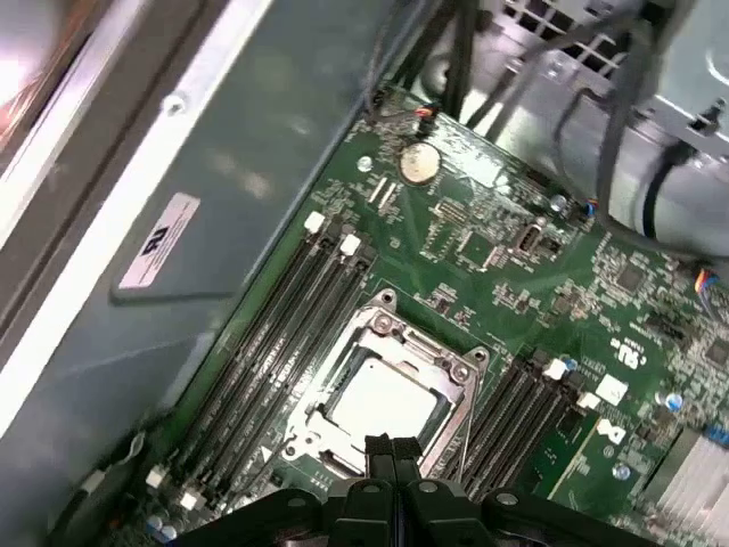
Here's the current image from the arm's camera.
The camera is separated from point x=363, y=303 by 232mm.
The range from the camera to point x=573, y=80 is 243mm.
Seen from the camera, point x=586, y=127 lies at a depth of 243mm.
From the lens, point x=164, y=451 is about 233mm away.
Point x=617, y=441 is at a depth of 229mm.
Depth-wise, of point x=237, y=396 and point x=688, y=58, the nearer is point x=688, y=58.
